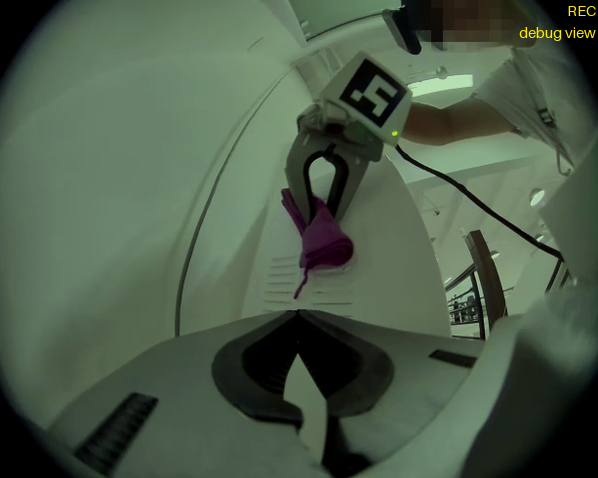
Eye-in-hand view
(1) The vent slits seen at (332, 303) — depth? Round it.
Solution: Its depth is about 16 cm.
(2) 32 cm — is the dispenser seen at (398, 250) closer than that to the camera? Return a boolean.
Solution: True
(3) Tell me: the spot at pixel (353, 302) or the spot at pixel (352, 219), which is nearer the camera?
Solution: The spot at pixel (353, 302) is closer.
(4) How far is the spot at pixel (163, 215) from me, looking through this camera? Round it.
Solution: Maybe 16 cm.
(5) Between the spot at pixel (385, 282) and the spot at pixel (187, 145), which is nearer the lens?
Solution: The spot at pixel (385, 282) is the nearer one.
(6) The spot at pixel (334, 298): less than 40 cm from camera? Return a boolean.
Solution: True
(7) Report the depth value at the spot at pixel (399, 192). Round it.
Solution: 18 cm from the camera.
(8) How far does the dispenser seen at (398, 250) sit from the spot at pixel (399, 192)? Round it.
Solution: ~9 cm
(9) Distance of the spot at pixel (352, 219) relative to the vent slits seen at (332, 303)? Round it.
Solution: Roughly 12 cm.
